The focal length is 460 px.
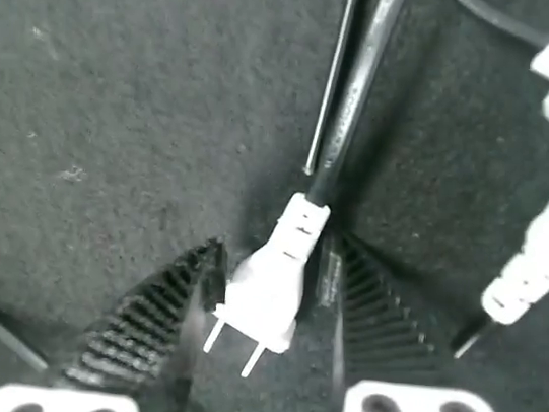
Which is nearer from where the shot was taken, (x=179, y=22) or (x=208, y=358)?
(x=179, y=22)

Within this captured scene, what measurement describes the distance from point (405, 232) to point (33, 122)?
106mm

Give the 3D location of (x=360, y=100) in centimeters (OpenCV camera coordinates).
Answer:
(1.9, -2.4, 10.4)

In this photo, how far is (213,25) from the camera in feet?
0.358

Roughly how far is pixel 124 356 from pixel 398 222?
0.221 feet

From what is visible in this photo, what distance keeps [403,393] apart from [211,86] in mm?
79

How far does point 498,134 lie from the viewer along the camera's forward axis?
10.1cm

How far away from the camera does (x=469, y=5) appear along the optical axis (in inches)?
3.75

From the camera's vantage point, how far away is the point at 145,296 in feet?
0.335

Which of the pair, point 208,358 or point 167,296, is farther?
point 208,358

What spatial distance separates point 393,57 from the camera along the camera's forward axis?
101 mm

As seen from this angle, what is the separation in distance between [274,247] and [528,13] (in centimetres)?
7.4

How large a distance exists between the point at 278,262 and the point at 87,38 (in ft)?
0.251

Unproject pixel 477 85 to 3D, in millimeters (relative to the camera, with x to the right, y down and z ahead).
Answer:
(43, -25, 99)

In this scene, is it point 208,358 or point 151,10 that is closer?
point 151,10

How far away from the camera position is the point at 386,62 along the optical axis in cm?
10.2

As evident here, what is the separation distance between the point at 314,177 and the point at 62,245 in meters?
0.081

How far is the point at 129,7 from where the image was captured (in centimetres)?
11.3

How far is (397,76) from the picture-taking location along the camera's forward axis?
102mm

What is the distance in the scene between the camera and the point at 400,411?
3.01 inches

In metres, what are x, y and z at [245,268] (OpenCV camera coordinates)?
(-0.008, 0.016, 0.120)
